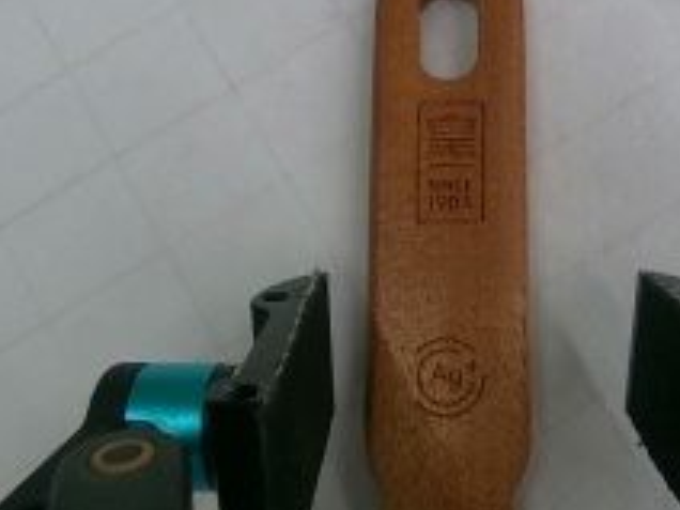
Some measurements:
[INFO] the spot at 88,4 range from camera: 13 centimetres
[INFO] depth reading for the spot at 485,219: 11 centimetres
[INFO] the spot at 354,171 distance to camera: 12 centimetres
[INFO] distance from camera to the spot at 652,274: 8 centimetres
